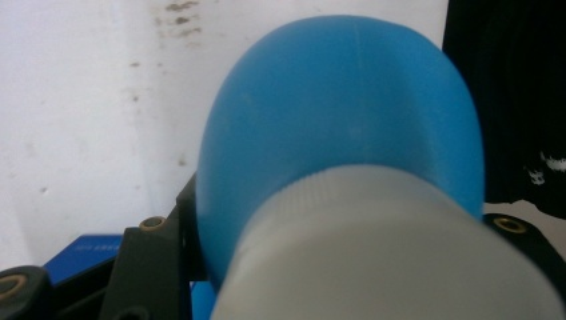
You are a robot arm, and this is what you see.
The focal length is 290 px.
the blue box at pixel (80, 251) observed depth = 29.7 cm.
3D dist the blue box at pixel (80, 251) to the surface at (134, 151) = 11.8 cm.
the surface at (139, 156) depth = 29.7 cm.
